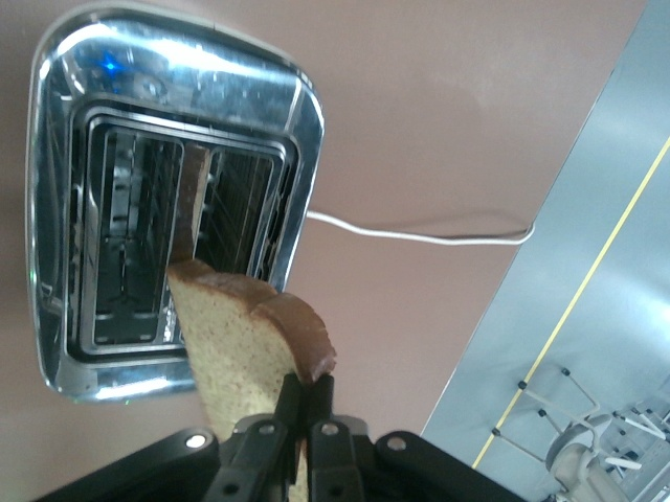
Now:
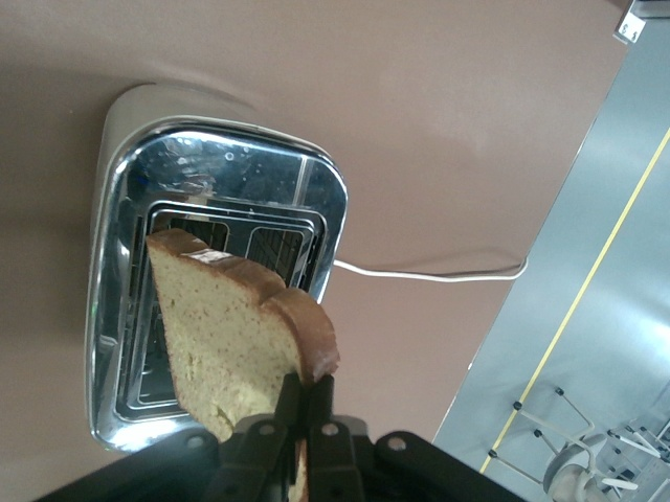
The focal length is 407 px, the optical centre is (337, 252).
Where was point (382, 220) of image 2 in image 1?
[377, 174]
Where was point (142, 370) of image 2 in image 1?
[97, 311]
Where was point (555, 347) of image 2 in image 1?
[562, 327]
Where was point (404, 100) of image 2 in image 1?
[401, 39]
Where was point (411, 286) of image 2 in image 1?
[409, 248]
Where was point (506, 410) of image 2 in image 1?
[510, 389]
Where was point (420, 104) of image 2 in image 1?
[418, 44]
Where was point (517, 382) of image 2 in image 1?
[523, 361]
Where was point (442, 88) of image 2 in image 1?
[443, 27]
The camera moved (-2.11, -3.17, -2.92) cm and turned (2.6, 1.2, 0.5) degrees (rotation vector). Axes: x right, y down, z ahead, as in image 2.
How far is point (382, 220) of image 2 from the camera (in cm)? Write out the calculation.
Match in image 1: (377, 174)
Lens distortion: small
Corrected for the turn = (377, 174) rotated by (-2.6, -1.2, -0.5) degrees = (368, 193)
Shift in y = 193 - 220 = -27 px
Pixels from centre = 193 - 252 = -59 px
Depth = (focal length * move down - pixels from centre * move ahead) / shift = (407 * (-3.17) - (-59) * (-2.92)) / (-27) = (-1290.19 - 172.28) / (-27) = -1462.47 / (-27) = 54.2 cm
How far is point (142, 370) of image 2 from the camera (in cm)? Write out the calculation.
Match in image 1: (97, 311)
Lens distortion: small
Corrected for the turn = (97, 311) rotated by (-2.6, -1.2, -0.5) degrees = (84, 333)
Shift in x = 84 - 142 = -58 px
Pixels from centre = 84 - 337 = -253 px
Depth = (focal length * move right - pixels from centre * move ahead) / shift = (407 * (-2.11) - (-253) * (-2.92)) / (-58) = (-858.77 - 738.76) / (-58) = -1597.53 / (-58) = 27.5 cm
